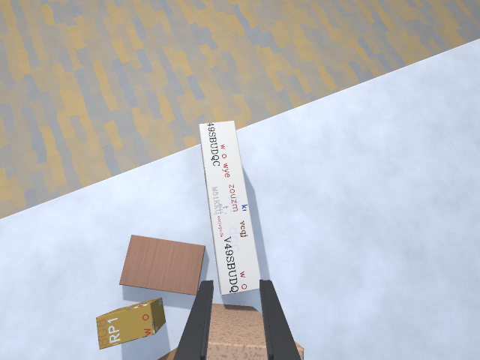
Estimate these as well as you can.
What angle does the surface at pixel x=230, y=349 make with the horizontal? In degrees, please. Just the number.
1
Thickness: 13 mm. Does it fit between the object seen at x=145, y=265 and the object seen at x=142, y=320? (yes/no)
No
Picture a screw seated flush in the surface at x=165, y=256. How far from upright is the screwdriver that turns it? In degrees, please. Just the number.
0
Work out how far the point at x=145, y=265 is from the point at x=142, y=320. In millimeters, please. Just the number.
75
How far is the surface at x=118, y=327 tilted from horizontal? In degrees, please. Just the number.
0
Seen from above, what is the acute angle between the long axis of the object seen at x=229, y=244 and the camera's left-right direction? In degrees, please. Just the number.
81
